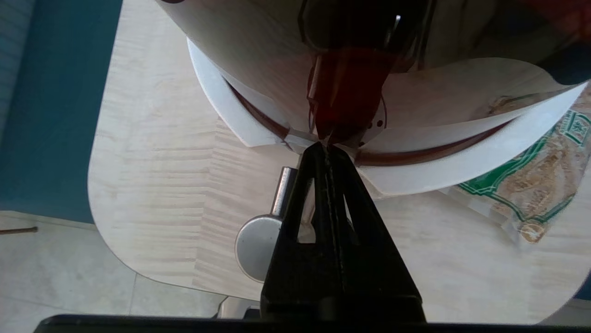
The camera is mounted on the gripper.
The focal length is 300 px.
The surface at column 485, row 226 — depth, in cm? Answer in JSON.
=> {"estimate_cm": 33.2}
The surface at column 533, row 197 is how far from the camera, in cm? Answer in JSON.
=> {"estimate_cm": 28.3}
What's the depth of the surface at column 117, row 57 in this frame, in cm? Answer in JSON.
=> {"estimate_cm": 44.7}
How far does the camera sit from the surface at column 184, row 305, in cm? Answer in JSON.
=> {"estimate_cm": 108.9}
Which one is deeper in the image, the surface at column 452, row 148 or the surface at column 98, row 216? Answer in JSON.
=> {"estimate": "surface at column 98, row 216"}
